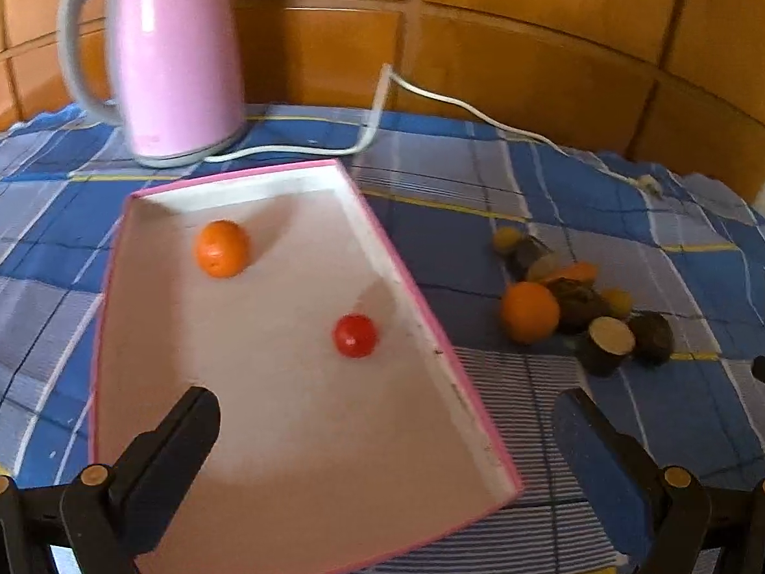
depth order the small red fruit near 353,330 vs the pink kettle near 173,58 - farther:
pink kettle
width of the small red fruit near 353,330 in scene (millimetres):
24
